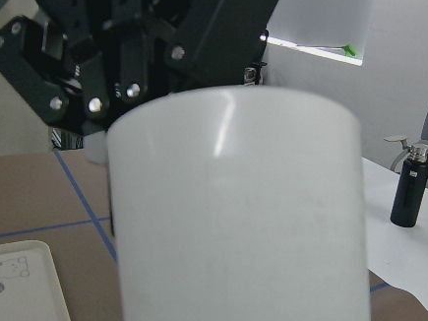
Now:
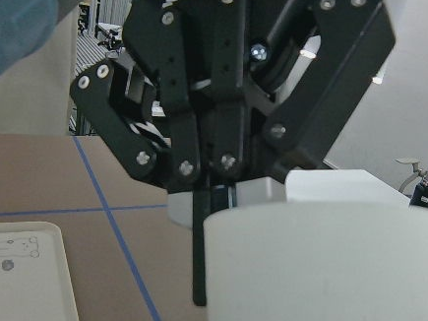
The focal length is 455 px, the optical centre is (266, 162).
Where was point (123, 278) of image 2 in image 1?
[117, 286]
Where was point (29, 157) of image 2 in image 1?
[11, 177]
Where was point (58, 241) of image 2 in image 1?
[47, 258]
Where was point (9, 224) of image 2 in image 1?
out of view
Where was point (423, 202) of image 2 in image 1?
[412, 176]
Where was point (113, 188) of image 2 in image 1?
[100, 199]
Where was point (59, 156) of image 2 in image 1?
[42, 172]
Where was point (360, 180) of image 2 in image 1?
hidden
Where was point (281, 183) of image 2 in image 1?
moved
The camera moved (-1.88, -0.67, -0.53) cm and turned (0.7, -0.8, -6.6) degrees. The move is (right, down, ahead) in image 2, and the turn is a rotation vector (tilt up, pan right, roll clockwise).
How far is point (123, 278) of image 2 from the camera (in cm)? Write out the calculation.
In image 1: (117, 286)
Lens distortion: small
Corrected for the turn = (117, 286) rotated by (-0.7, 0.8, 6.6) degrees = (110, 274)
Disparity in x = 110 - 123 = -13 px
Pixels from centre = 110 - 266 = -156 px
Depth = (focal length × move right - pixels from centre × move ahead) / disparity = (455 × (-1.88) - (-156) × (-0.53)) / (-13) = (-855.4 - 82.68) / (-13) = -938.08 / (-13) = 72.2 cm
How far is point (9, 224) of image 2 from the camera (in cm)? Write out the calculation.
In image 1: out of view, so can't triangulate
Depth ≈ 77.4 cm
